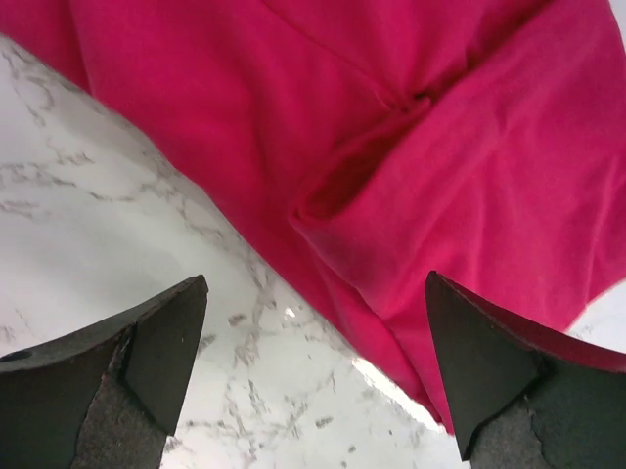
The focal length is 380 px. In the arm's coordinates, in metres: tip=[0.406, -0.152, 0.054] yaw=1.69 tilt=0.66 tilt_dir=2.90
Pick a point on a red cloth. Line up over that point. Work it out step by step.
Red cloth: at (383, 142)
Going straight down, the gripper lands at: (296, 257)
Gap right in the image ≈ 0.035 m
Gap up in the image ≈ 0.052 m
Image right, in the arm's axes = (cos(yaw), sin(yaw)) = (cos(1.69), sin(1.69)) = (-0.119, 0.993)
Image up, in the arm's axes = (-sin(yaw), cos(yaw)) = (-0.993, -0.119)
Move = gap right * image right + gap up * image up = 0.035 * (-0.119, 0.993) + 0.052 * (-0.993, -0.119) = (-0.056, 0.029) m
New position = tip + move = (0.406, -0.152) + (-0.056, 0.029) = (0.350, -0.123) m
Distance to move = sqrt((-0.056)^2 + 0.029^2) = 0.063 m
Lined up already (within 0.02 m)? 0.063 >= 0.02, so no
